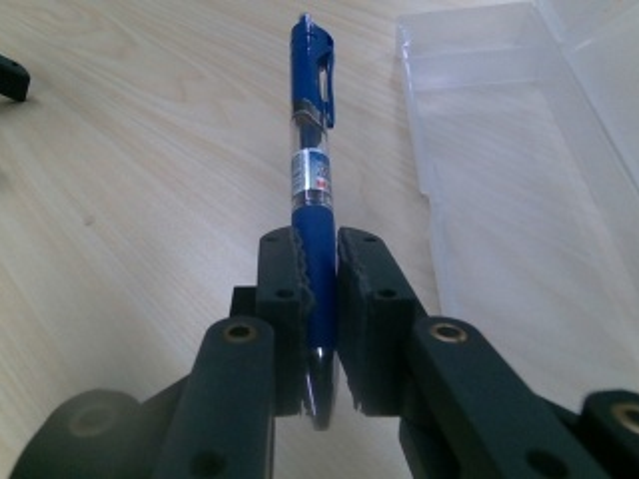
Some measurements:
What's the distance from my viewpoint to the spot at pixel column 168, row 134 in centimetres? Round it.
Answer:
23
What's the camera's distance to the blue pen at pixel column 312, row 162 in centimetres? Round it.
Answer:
12
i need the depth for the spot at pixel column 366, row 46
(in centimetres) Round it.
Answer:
27
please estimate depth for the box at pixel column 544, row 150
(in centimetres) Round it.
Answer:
21
